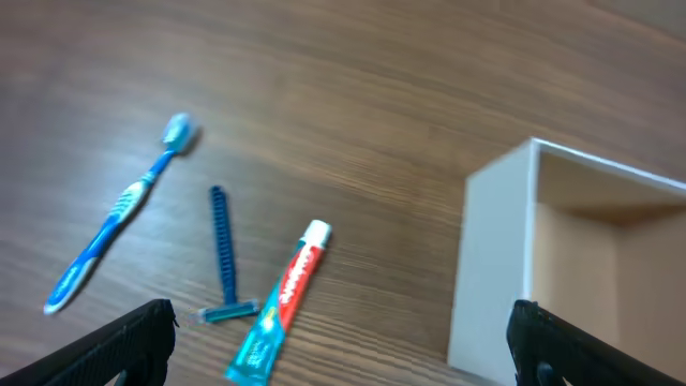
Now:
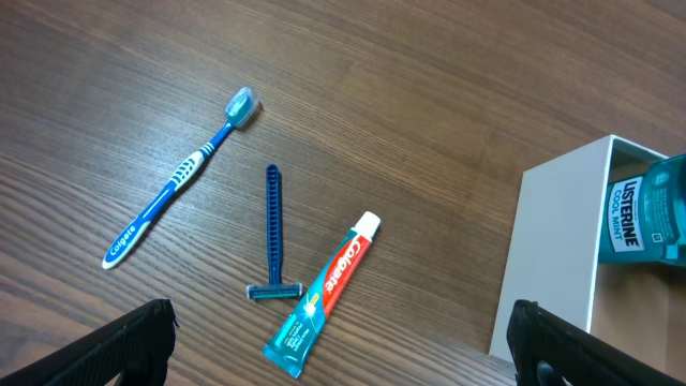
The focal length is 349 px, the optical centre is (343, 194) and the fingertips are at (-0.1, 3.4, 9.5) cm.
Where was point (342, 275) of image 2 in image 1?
[297, 285]
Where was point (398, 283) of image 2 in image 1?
[355, 286]
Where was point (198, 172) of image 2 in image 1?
[141, 202]
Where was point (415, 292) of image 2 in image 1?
[373, 292]
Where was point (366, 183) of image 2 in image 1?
[312, 193]
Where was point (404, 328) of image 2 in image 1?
[367, 330]
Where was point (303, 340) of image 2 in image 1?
[264, 356]
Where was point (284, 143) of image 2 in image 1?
[228, 162]
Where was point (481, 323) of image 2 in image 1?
[443, 314]
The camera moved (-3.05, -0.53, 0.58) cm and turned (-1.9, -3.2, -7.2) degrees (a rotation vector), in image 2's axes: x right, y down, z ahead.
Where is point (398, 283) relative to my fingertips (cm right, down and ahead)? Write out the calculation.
In image 1: (355, 286)
Lens distortion: small
Without the rotation = (355, 286) rotated by (1.9, 3.2, 7.2) degrees = (363, 276)
Disparity in x = 363 - 398 = -35 px
Pixels from centre = 363 - 343 = 20 px
Depth = (focal length * move right - pixels from centre * move ahead) / disparity = (349 * (-3.05) - 20 * 0.58) / (-35) = (-1064.45 - 11.6) / (-35) = -1076.05 / (-35) = 30.7 cm
Right of the camera = (x - centre x) * depth / focal length = (398 - 343) * 30.7 / 349 = 4.8 cm
Down from the camera = (y - centre y) * depth / focal length = (283 - 194) * 30.7 / 349 = 7.8 cm
From the fingertips = (right, down, depth) - fingertips = (4.8, 7.8, 30.7) - (-0.1, 3.4, 9.5) = (4.9, 4.4, 21.2) cm
Between the fingers? no
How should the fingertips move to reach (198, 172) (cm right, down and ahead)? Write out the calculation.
In image 1: (141, 202)
Lens distortion: small
Without the rotation = (141, 202) rotated by (1.9, 3.2, 7.2) degrees = (167, 167)
Disparity in x = 167 - 198 = -31 px
Pixels from centre = 167 - 343 = -176 px
Depth = (focal length * move right - pixels from centre * move ahead) / disparity = (349 * (-3.05) - (-176) * 0.58) / (-31) = (-1064.45 - (-102.08)) / (-31) = -962.37 / (-31) = 31.0 cm
Right of the camera = (x - centre x) * depth / focal length = (198 - 343) * 31.0 / 349 = -12.9 cm
Down from the camera = (y - centre y) * depth / focal length = (172 - 194) * 31.0 / 349 = -2.0 cm
From the fingertips = (right, down, depth) - fingertips = (-12.9, -2.0, 31.0) - (-0.1, 3.4, 9.5) = (-12.8, -5.4, 21.5) cm
Between the fingers? no
